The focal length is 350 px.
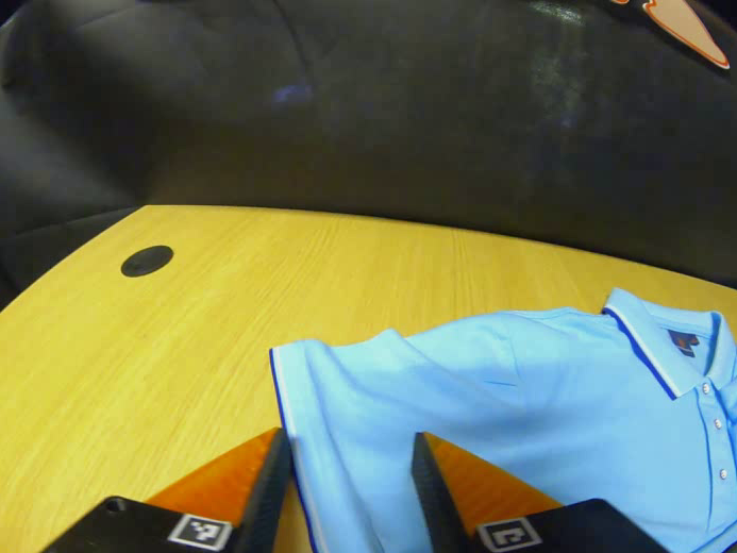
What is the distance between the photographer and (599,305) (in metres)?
0.215

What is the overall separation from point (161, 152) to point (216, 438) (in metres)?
0.338

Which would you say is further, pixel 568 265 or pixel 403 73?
pixel 568 265

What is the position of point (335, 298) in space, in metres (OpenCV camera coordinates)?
(-0.020, 0.015, 0.208)

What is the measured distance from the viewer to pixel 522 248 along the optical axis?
281 millimetres

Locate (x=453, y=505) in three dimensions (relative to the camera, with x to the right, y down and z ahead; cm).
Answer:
(2.6, 7.6, 7.7)

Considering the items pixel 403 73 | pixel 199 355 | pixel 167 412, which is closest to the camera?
pixel 167 412

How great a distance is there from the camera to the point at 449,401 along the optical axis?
5.82 inches

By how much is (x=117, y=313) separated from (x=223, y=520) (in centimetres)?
19.1

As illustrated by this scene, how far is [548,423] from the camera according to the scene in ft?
0.444

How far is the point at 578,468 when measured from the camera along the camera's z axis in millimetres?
112

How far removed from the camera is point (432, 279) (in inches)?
9.08

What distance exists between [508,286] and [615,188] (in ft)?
0.578

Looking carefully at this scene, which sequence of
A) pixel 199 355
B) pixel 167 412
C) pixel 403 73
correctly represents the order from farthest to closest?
pixel 403 73 → pixel 199 355 → pixel 167 412

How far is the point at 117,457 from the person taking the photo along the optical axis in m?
0.101

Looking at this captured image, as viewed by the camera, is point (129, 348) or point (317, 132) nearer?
point (129, 348)

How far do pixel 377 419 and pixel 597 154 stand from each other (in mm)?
302

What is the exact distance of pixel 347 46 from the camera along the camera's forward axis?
218 millimetres

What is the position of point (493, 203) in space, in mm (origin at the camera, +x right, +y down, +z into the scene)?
(117, -79, 296)

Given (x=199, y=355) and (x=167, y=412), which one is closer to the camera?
(x=167, y=412)

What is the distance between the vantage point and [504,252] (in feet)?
0.884

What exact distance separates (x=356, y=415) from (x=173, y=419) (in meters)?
0.087

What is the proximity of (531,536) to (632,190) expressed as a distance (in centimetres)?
33.8
